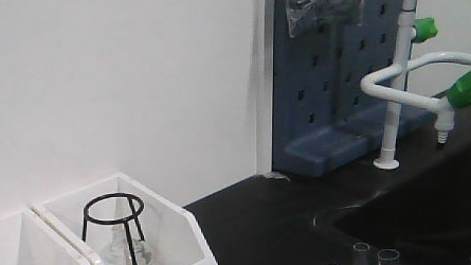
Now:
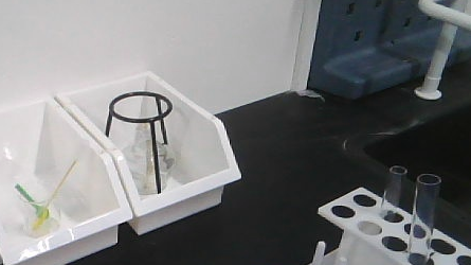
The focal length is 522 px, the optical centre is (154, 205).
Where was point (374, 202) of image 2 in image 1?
out of view
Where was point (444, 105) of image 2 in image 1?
[402, 174]
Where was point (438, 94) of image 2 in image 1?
[396, 164]
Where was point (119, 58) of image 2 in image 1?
[89, 164]
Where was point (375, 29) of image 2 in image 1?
[326, 110]
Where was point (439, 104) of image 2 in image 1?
[398, 173]
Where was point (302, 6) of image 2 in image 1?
[255, 98]
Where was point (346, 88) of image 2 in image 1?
[308, 167]
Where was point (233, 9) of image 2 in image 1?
[191, 108]
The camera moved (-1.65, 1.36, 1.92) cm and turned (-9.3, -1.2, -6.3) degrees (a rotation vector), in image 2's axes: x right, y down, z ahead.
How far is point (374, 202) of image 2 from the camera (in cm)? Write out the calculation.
In image 1: out of view, so can't triangulate
Estimated depth ~ 56.3 cm
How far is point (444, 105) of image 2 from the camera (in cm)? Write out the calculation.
In image 1: (402, 174)
Lens distortion: too large to triangulate
Estimated depth ~ 92.1 cm
